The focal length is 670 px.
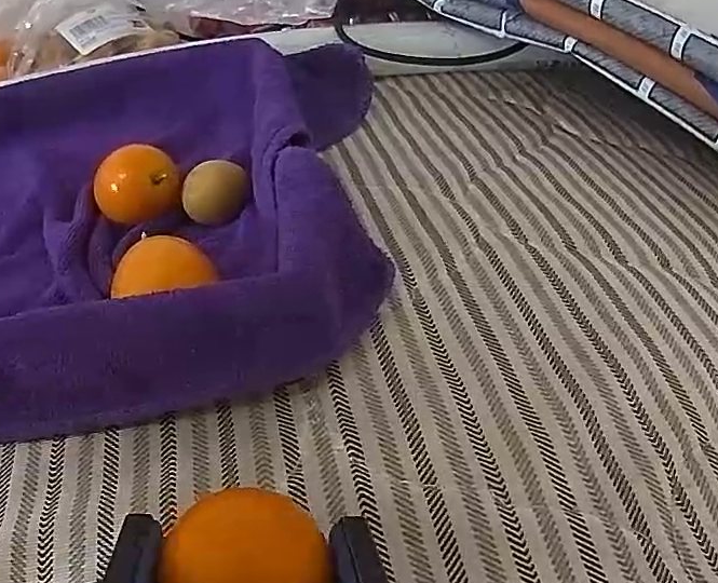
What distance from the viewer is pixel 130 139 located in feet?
0.954

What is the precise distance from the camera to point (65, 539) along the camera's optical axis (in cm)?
14.1

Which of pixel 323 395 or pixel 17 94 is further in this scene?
pixel 17 94

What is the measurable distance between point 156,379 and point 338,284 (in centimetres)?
5.4

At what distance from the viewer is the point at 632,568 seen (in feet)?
0.444

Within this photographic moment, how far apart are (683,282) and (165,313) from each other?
17.3 centimetres

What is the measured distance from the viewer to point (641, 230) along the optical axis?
239 mm

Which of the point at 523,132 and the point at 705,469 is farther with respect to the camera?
the point at 523,132

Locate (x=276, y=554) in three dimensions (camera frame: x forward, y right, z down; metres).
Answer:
(0.100, -0.012, 0.042)

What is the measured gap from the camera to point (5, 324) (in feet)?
0.491

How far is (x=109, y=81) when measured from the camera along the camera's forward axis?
307mm

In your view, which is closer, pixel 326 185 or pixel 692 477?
pixel 692 477

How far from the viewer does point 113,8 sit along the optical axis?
0.379m

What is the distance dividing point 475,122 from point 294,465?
0.213m

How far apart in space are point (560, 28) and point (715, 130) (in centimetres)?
8.8

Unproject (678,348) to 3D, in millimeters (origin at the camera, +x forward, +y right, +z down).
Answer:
(190, 100, 15)

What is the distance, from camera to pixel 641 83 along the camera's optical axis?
0.908ft

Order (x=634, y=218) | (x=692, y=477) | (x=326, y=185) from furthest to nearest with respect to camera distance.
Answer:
(x=634, y=218)
(x=326, y=185)
(x=692, y=477)

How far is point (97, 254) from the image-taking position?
21.6 cm

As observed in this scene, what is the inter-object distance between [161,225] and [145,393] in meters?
0.085

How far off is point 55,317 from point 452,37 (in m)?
0.274

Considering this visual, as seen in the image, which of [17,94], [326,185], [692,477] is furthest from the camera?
[17,94]

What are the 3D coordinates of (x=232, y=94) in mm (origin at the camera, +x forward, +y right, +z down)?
(300, -57, -94)
